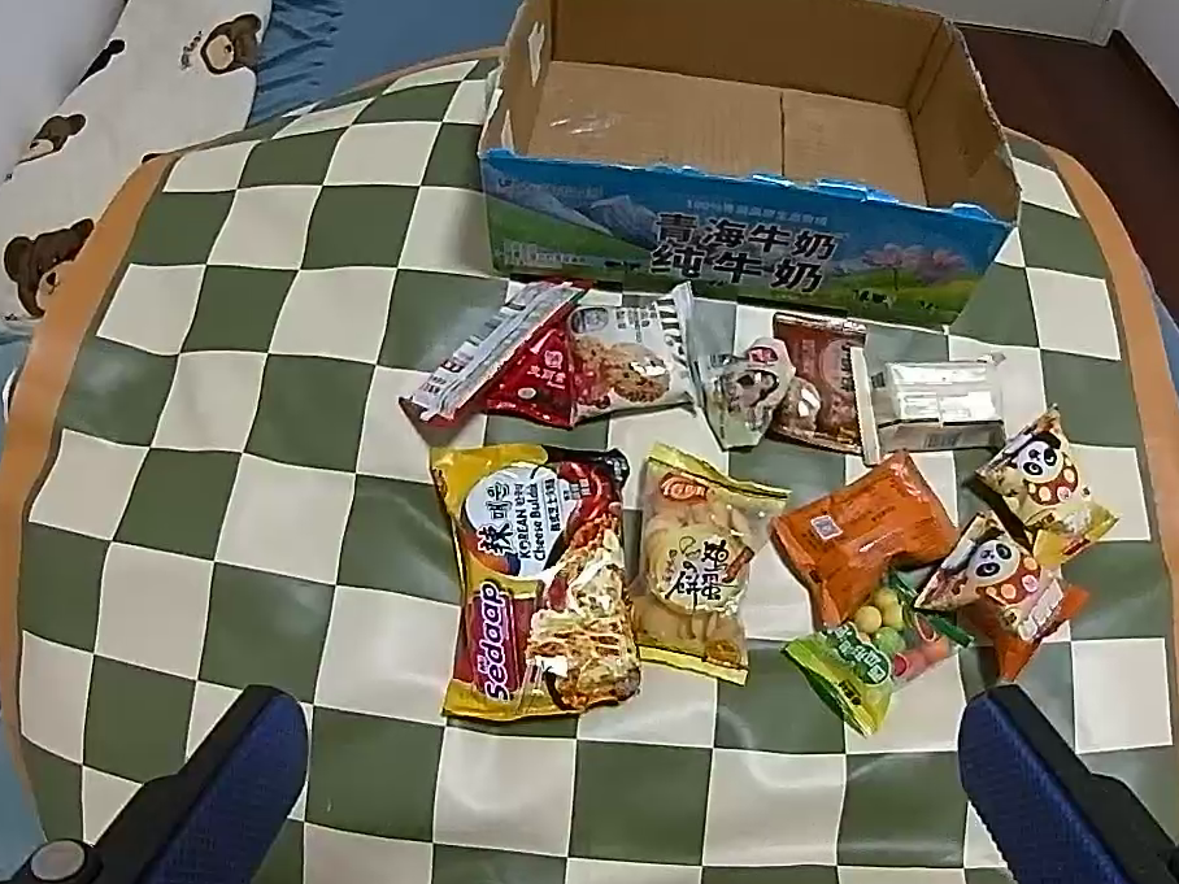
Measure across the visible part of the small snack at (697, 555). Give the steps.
Physical size ≈ 11.5 cm
Edges: (673, 665), (717, 472)
Size in the image = √((717 − 673)² + (665 − 472)²) = 198 px
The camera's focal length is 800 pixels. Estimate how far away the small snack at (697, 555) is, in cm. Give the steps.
Distance = focal length × physical size / size in the image = 800 × 11.5 / 198 = 46.5 cm
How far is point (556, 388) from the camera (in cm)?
48.2
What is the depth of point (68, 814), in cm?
35.3
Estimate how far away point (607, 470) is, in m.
0.465
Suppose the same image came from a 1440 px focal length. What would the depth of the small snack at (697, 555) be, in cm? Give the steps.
Distance = focal length × physical size / size in the image = 1440 × 11.5 / 198 = 83.6 cm
